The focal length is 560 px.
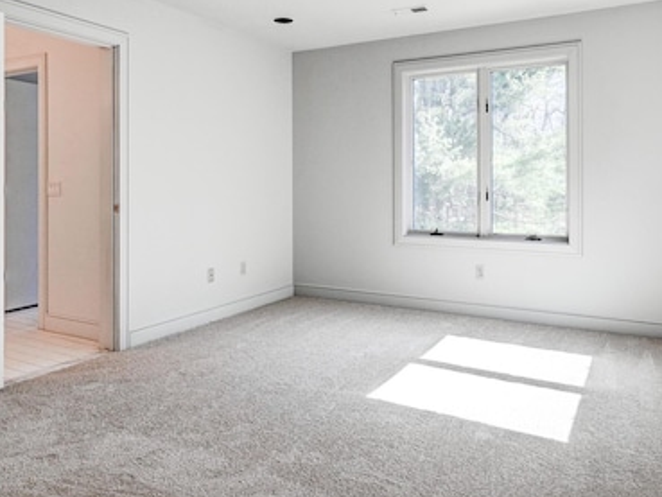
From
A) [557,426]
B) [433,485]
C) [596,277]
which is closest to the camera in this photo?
[433,485]

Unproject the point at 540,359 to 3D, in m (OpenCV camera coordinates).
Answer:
(1.37, 0.71, 3.69)

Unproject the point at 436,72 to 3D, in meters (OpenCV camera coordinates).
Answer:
(0.95, -1.58, 4.90)

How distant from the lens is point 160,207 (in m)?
4.23

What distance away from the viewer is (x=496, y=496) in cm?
212

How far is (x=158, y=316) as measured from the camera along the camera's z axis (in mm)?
4289

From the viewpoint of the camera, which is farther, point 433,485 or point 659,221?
point 659,221

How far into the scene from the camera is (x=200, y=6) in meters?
4.17

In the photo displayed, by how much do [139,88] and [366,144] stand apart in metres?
2.13

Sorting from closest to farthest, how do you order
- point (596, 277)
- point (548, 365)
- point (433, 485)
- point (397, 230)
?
point (433, 485) < point (548, 365) < point (596, 277) < point (397, 230)

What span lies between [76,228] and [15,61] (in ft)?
4.99

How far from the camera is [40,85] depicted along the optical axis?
4.47m

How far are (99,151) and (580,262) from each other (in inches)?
147

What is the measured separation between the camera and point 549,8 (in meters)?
4.10

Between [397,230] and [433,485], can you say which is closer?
[433,485]

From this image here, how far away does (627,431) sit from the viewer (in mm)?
2627

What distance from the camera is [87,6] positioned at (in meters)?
3.56

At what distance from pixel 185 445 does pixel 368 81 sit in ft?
12.2

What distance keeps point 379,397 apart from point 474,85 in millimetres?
2976

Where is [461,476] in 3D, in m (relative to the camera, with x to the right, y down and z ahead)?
(0.52, 0.89, 2.27)

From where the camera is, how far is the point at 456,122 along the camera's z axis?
16.2 ft

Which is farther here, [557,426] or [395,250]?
[395,250]

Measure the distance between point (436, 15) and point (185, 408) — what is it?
337 centimetres
